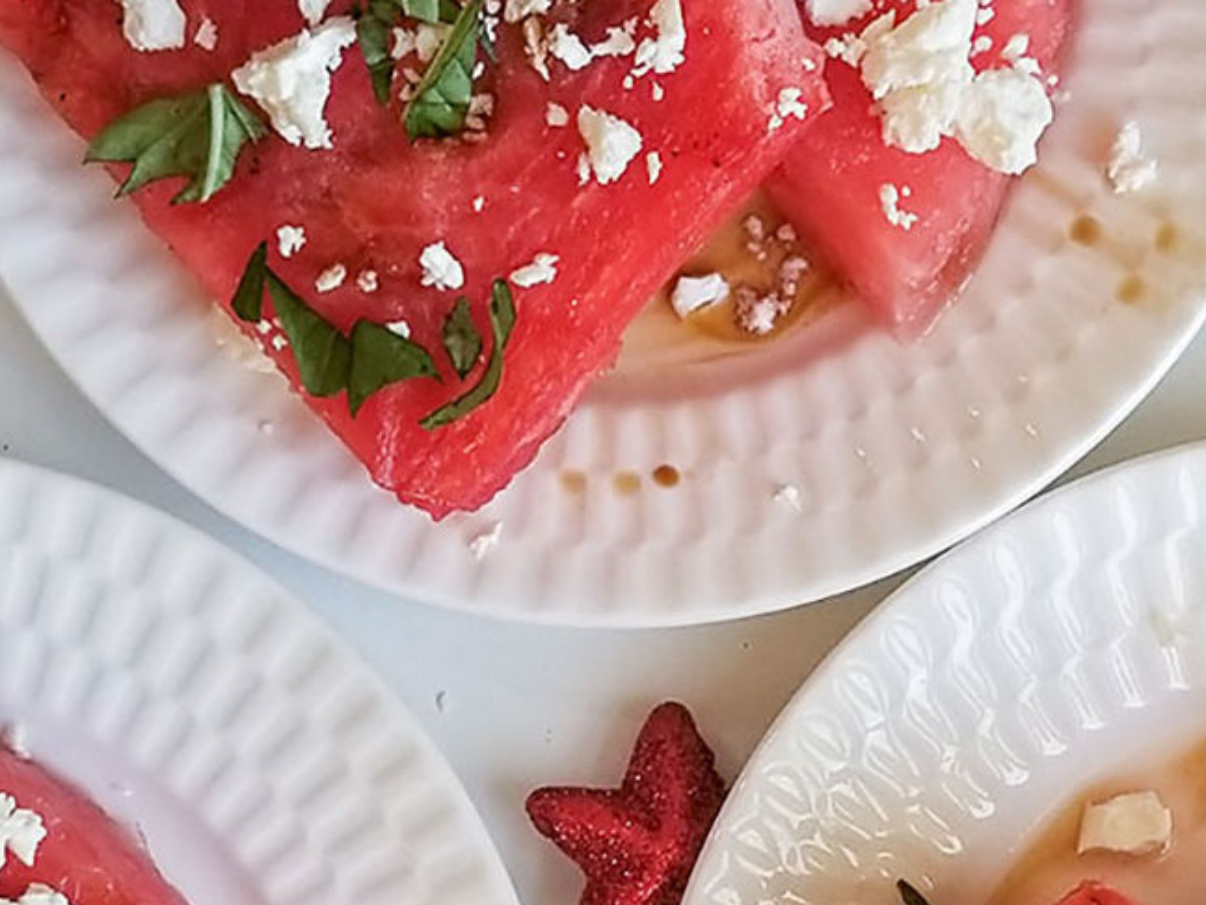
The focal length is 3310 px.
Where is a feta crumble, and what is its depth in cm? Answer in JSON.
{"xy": [296, 81], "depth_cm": 42.7}
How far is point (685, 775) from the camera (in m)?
0.474
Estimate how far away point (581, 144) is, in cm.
43.3
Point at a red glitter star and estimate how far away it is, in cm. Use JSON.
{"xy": [637, 831], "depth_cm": 47.2}
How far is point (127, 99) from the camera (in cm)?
43.9
